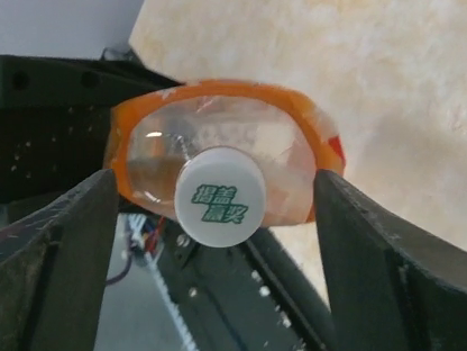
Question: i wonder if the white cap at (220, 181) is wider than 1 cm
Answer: yep

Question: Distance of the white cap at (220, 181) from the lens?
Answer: It's roughly 15.3 cm from the lens.

